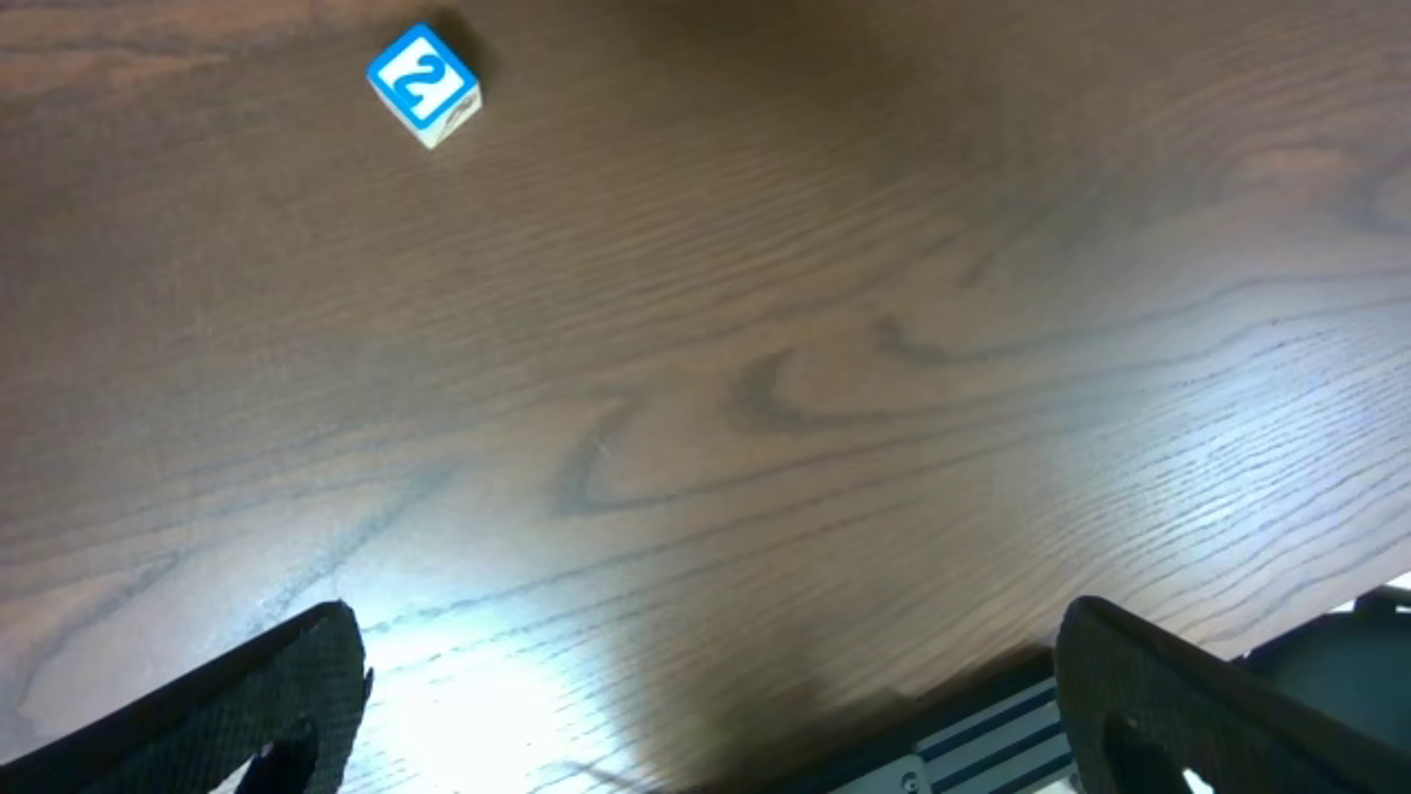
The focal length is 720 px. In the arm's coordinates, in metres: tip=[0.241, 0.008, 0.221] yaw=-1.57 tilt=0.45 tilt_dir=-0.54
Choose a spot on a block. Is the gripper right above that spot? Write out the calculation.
Block: at (424, 80)
Where the gripper would land: (576, 445)
Offset right in the image ≈ -0.059 m
Offset up in the image ≈ 0.143 m
Image right, in the arm's axes = (cos(yaw), sin(yaw)) = (cos(-1.57), sin(-1.57)) = (0.001, -1.000)
Image up, in the arm's axes = (-sin(yaw), cos(yaw)) = (1.000, 0.001)
Move = offset right × image right + offset up × image up = -0.059 × (0.001, -1.000) + 0.143 × (1.000, 0.001) = (0.143, 0.059) m
New position = tip + move = (0.241, 0.008) + (0.143, 0.059) = (0.384, 0.067) m
Distance to move = √(0.143² + 0.059²) = 0.155 m
Lined up (within 0.02 m)? 0.155 ≥ 0.02, so no
